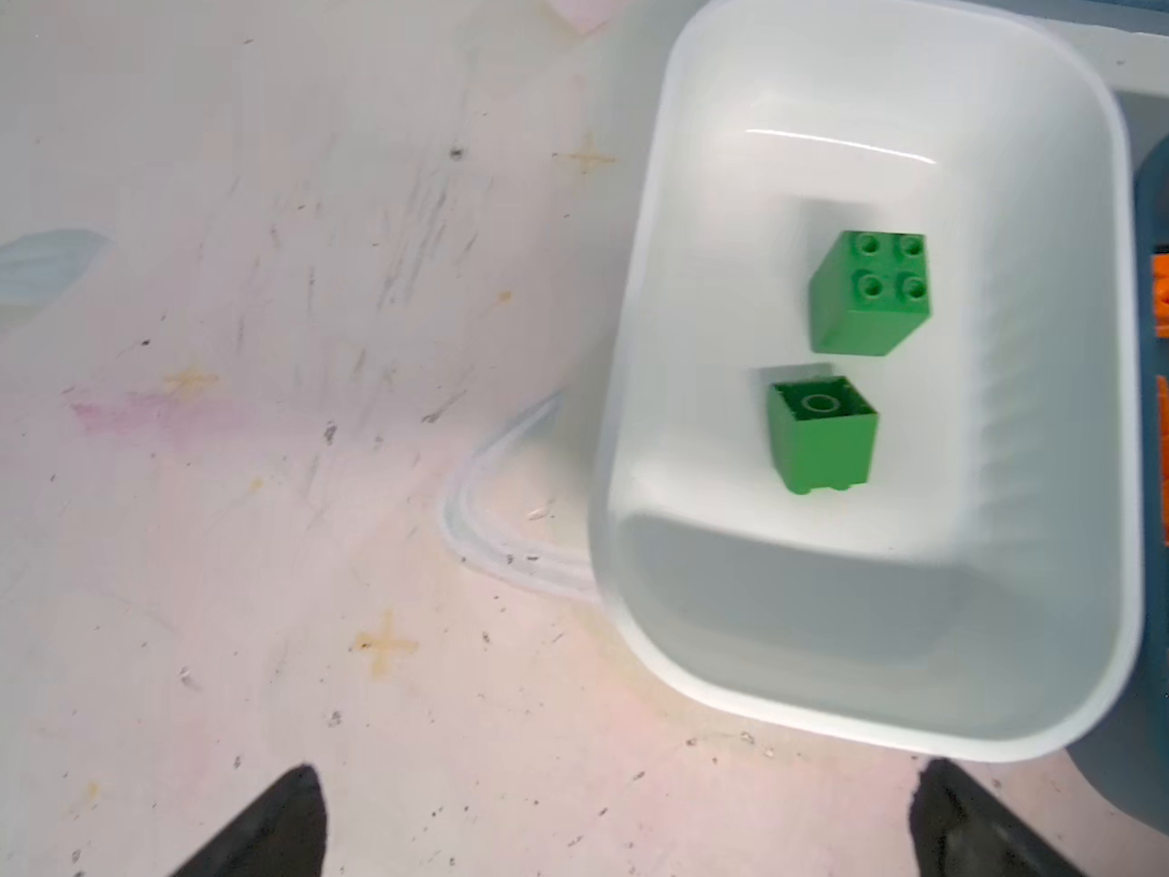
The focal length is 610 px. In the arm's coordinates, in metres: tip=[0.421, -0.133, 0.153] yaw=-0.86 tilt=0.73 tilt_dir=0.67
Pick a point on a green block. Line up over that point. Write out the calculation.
Green block: pixel (870, 278)
Going straight down, the gripper lands at: (593, 684)
Gap right in the image ≈ 0.101 m
Gap up in the image ≈ 0.135 m
Image right, in the arm's axes = (cos(yaw), sin(yaw)) = (cos(-0.86), sin(-0.86)) = (0.652, -0.758)
Image up, in the arm's axes = (-sin(yaw), cos(yaw)) = (0.758, 0.652)
Move = gap right * image right + gap up * image up = 0.101 * (0.652, -0.758) + 0.135 * (0.758, 0.652) = (0.168, 0.011) m
Target = tip + move = (0.421, -0.133) + (0.168, 0.011) = (0.589, -0.122) m
Distance to move = sqrt(0.168^2 + 0.011^2) = 0.168 m
Lined up before the move (within 0.02 m)? 0.168 >= 0.02, so no
